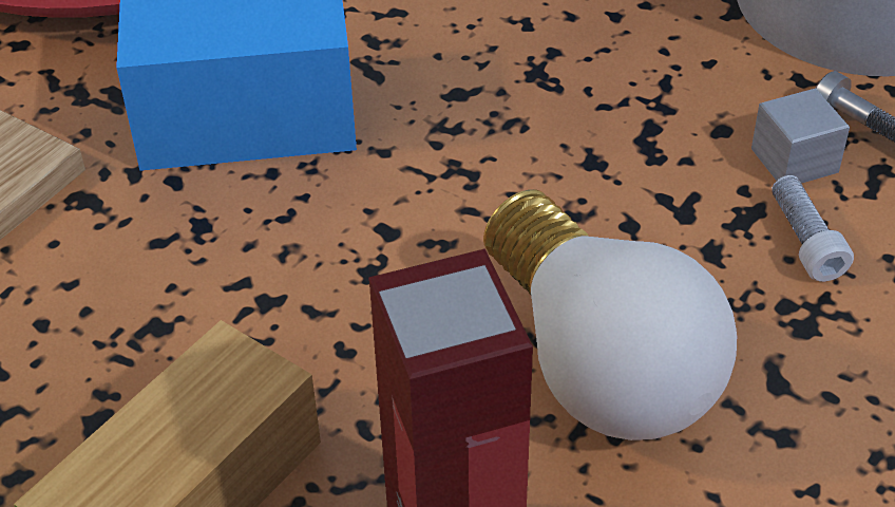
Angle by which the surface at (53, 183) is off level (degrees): 90
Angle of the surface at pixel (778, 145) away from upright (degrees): 0
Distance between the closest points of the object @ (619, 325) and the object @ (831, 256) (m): 0.051
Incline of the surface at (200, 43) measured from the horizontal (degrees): 0
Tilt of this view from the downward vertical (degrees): 44
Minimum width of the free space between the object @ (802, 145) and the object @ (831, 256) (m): 0.005
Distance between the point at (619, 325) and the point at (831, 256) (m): 0.105
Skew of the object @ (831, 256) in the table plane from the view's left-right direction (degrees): 77
